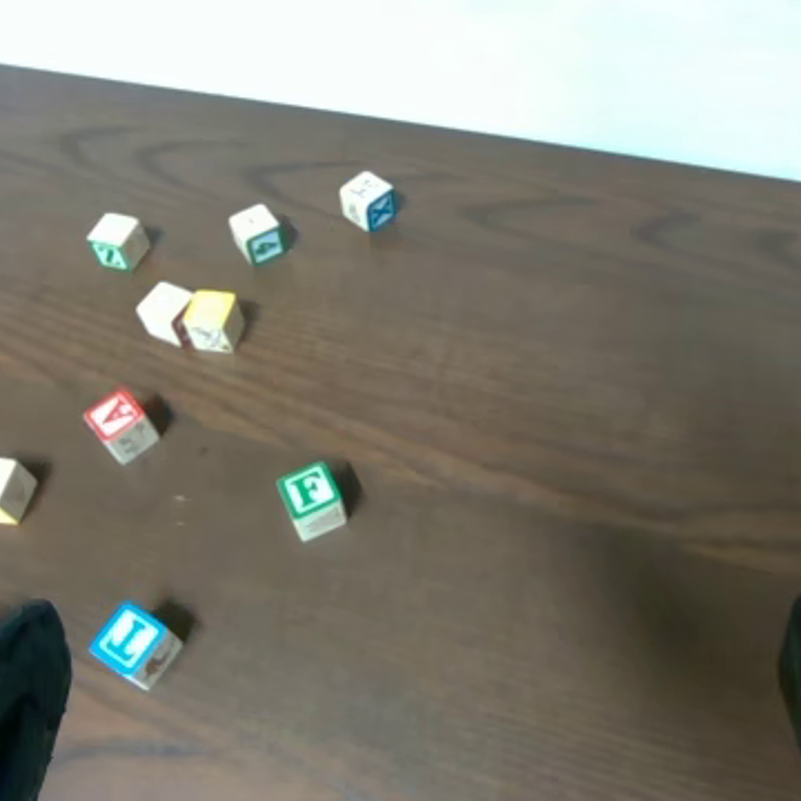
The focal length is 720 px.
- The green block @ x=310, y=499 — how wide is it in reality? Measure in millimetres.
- ~33 millimetres
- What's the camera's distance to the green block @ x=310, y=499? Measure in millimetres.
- ~413 millimetres
